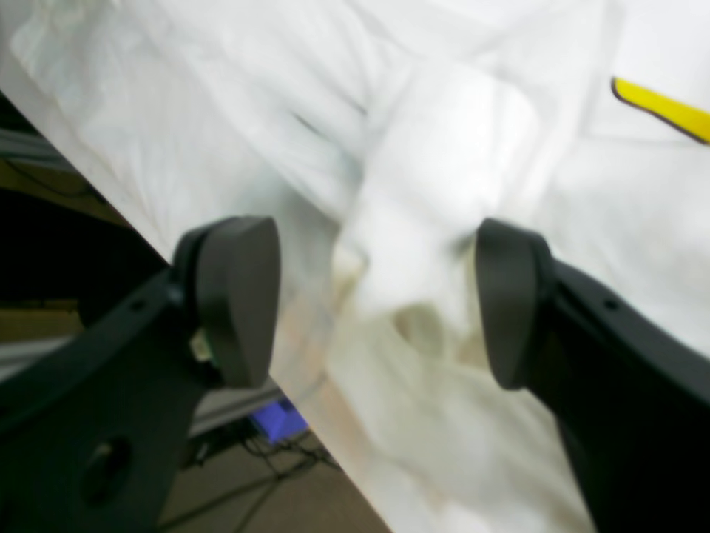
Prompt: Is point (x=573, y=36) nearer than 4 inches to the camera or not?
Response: No

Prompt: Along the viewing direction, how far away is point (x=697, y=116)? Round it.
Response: About 14 centimetres

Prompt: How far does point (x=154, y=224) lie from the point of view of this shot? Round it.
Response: About 26 centimetres

